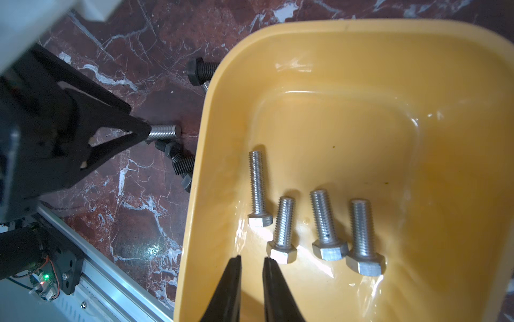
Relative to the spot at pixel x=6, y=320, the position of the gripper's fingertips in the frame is higher.
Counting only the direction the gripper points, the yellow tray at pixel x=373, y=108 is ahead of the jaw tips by 8.4 cm.
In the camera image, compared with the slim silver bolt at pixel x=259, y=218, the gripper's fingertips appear lower.
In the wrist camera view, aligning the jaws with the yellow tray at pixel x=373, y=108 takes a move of 9.6 cm right and 6.0 cm up.
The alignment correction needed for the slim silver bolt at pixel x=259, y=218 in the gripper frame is 0.7 cm right and 2.4 cm down.
